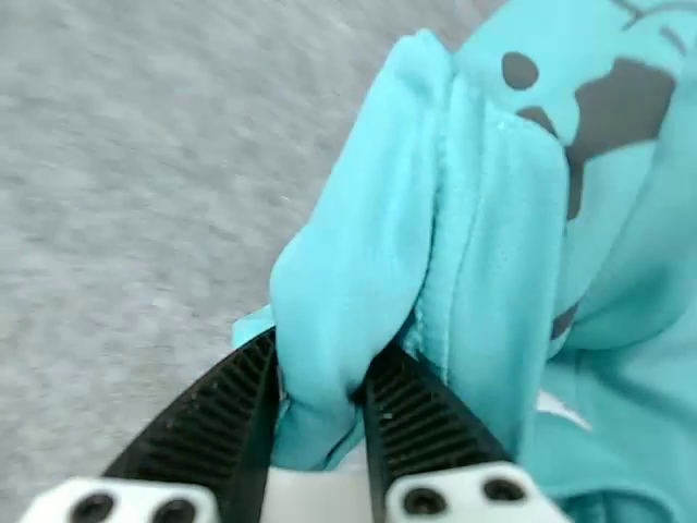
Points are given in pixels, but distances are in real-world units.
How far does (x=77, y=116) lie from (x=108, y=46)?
31mm

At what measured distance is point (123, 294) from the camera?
20.1 cm

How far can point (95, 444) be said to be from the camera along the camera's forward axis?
7.99 inches

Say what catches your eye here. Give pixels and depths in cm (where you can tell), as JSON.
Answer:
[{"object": "counter", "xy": [110, 163], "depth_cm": 20.1}, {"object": "teal shirt", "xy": [490, 218]}]

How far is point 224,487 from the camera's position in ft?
0.258

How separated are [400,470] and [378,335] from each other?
0.031 metres

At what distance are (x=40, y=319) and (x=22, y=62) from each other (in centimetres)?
10.4

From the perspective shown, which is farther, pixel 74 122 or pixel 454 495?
pixel 74 122

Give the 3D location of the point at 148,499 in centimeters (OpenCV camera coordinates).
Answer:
(-2.7, 3.5, 7.1)

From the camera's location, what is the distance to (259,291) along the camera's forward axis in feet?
0.658

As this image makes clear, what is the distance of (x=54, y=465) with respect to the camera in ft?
0.663

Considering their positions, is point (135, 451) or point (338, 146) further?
point (338, 146)

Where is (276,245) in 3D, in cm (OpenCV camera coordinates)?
(-2.4, -0.4, 20.0)

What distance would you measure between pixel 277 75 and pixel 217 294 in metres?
0.091

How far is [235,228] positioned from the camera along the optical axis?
0.199 m

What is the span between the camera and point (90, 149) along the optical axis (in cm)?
20.1

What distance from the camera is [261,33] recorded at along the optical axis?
7.87 inches
